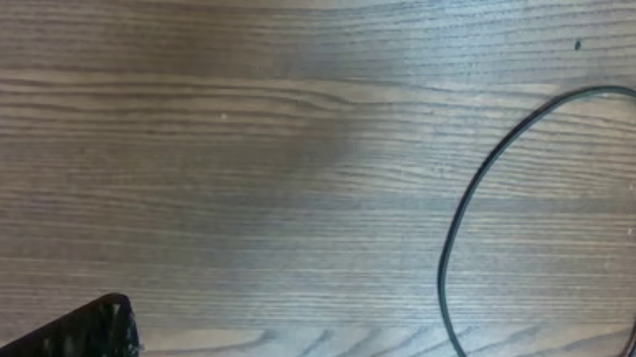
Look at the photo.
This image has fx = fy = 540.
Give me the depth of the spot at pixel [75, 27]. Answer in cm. 31.7cm
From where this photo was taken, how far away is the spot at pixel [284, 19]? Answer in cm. 30.9cm
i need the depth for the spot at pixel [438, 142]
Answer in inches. 12.8in
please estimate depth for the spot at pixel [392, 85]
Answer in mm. 316mm
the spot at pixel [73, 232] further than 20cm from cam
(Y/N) Y
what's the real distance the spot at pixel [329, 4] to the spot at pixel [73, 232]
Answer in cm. 20.6cm
